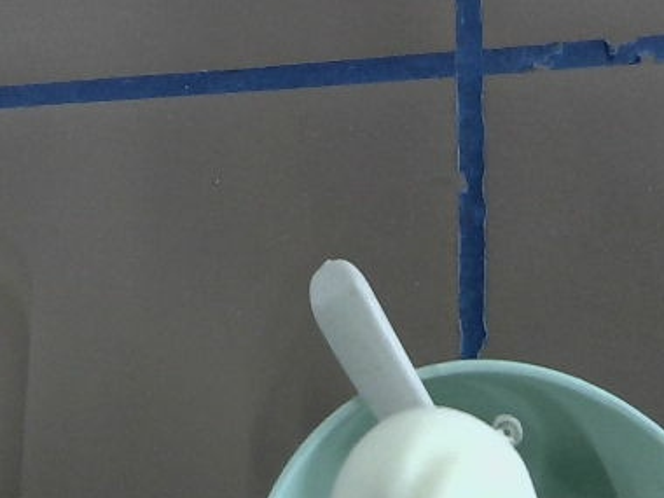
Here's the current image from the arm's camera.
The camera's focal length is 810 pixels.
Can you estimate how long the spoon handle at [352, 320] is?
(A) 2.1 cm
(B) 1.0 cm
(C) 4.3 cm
C
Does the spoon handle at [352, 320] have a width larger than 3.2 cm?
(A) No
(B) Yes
A
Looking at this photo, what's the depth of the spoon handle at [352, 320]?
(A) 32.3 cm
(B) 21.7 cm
B
